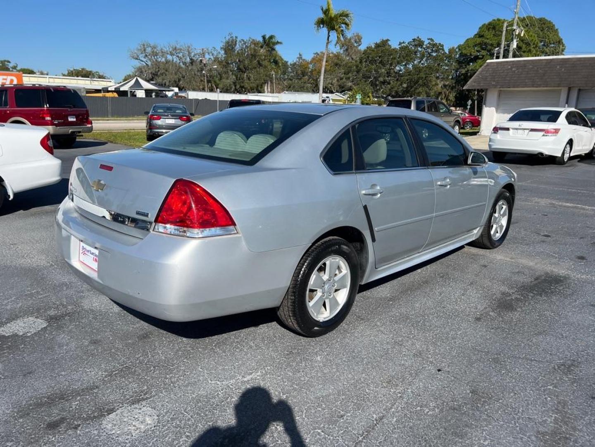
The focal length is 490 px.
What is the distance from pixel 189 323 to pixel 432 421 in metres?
1.86

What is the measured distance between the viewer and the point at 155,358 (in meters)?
3.14

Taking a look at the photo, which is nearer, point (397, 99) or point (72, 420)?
point (72, 420)

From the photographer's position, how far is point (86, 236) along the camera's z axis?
3.16m

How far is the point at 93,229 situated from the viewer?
3.19 meters

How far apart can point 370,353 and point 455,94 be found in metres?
67.2

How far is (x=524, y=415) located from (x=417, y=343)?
884mm

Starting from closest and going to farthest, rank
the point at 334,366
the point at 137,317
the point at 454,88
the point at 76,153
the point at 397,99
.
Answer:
the point at 334,366 < the point at 137,317 < the point at 76,153 < the point at 397,99 < the point at 454,88

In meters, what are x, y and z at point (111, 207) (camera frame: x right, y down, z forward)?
(-1.16, -0.10, 3.07)

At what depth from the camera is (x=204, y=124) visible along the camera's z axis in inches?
161

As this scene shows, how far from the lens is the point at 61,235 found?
3488 millimetres

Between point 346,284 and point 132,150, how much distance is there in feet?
6.22

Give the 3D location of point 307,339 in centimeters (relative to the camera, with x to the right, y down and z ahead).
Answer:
(7, 81, 344)

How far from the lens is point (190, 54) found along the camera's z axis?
7612cm

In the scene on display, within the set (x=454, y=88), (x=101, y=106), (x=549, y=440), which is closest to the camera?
(x=549, y=440)

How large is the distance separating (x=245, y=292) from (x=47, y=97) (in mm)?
14707

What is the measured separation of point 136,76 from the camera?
74.8 m

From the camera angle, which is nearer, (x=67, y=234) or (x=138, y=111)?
(x=67, y=234)

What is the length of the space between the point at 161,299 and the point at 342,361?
1217 millimetres

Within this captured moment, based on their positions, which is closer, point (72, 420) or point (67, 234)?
point (72, 420)

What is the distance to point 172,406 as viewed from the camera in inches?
105

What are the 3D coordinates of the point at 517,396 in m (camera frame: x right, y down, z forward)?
(1.27, 1.00, 2.84)

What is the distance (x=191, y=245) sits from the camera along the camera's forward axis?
2693 millimetres
